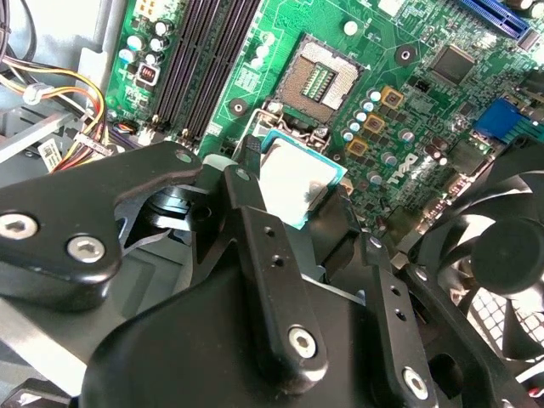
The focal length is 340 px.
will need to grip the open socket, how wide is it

4.1 cm

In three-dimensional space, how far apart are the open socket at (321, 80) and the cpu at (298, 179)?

9.0 cm

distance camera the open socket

20.6 cm

